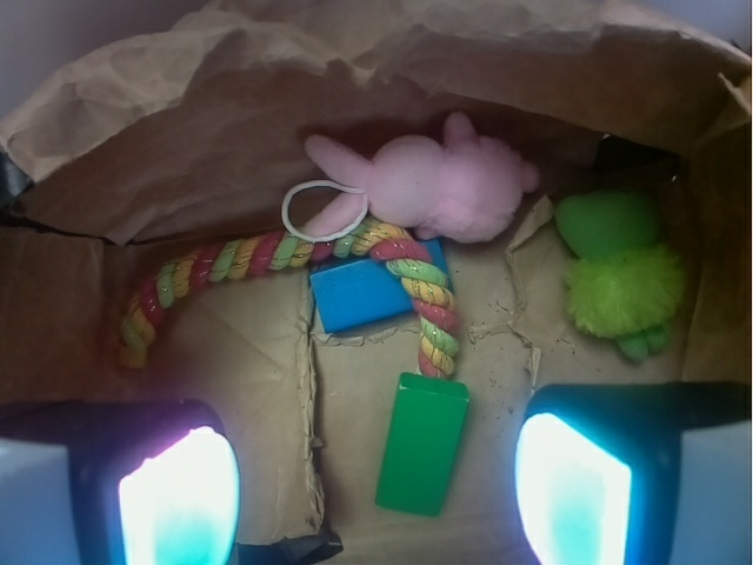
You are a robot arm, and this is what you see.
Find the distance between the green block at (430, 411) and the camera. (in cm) I'd say 16.5 cm.
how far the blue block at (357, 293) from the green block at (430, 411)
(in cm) approx 6.0 cm
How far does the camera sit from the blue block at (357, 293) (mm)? I'd say 174 mm.
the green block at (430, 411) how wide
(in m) roughly 0.029 m
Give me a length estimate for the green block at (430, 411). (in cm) Somewhere around 6.1 cm.
